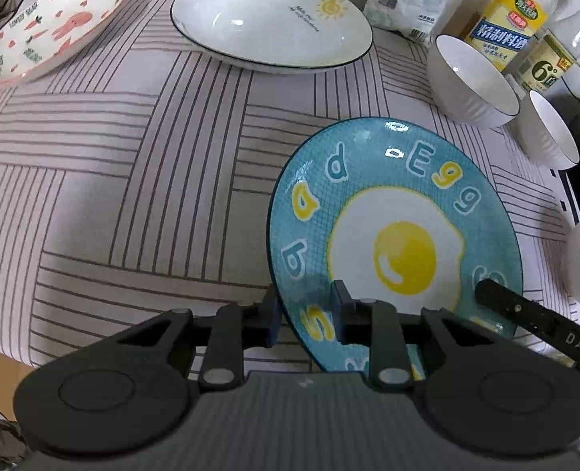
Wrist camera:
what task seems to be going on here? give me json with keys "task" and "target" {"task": "apparently reaching for or handling a plate with the gripper", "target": "blue plate with a fried egg design"}
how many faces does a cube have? a cube has six faces.
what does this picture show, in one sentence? a black gripper is over a blue plate with a fried egg design, on a striped surface with other plates and some white bowls around it.
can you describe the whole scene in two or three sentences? a round blue plate with a fried egg printed on it sits on a grey surface with dark stripes, with a black two-fingered gripper at the bottom of the view. two lighter plates are partly visible along the top, one with a small sun and one with pinkish-red patterns. white ribbed bowls, a clear plastic package and a couple of yellow-labelled containers are at the upper right.
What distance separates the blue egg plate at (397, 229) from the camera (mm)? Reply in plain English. It's roughly 203 millimeters from the lens.
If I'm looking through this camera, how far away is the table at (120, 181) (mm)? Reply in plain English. Close to 181 millimeters.
